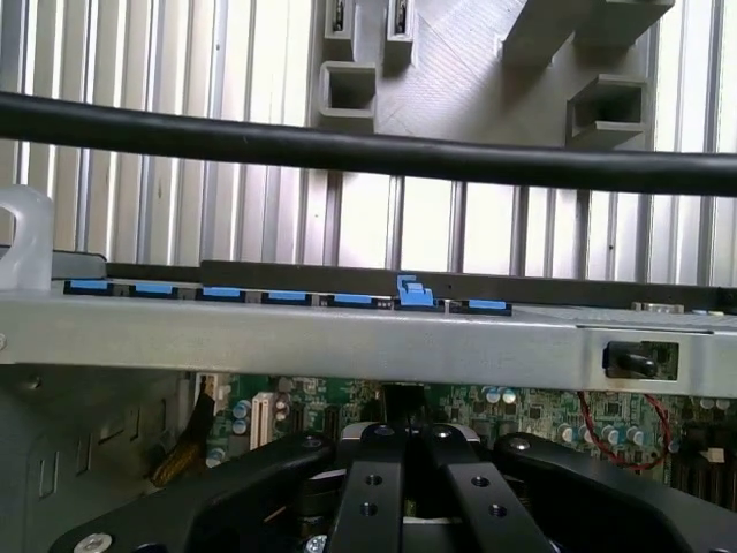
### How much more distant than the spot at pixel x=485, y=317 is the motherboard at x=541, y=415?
by 144 millimeters

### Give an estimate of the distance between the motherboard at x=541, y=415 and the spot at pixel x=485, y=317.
174 millimeters or so.

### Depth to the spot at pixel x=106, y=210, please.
It's roughly 284 millimeters from the lens.

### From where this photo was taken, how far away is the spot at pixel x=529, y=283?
Maybe 270 millimeters.

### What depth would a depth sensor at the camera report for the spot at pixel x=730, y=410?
265 millimeters or so.

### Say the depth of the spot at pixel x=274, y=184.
Approximately 286 millimeters.

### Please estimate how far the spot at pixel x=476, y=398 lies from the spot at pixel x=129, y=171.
About 256 millimeters, straight-line.

